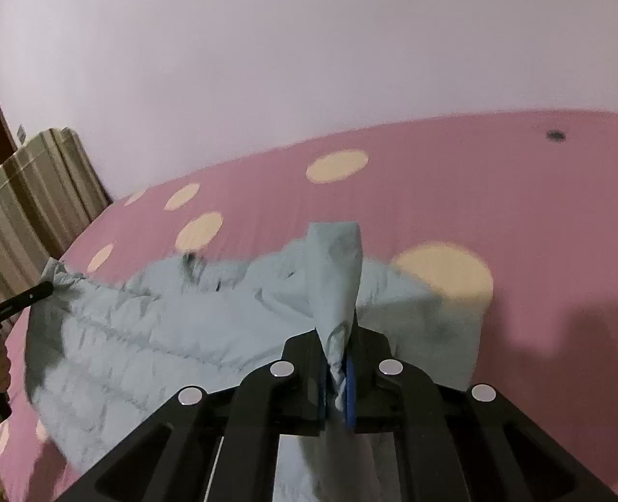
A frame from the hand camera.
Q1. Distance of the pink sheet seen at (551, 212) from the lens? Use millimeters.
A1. 245 millimetres

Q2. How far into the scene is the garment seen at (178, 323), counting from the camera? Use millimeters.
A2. 319 millimetres

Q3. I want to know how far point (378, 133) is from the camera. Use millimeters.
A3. 522 millimetres

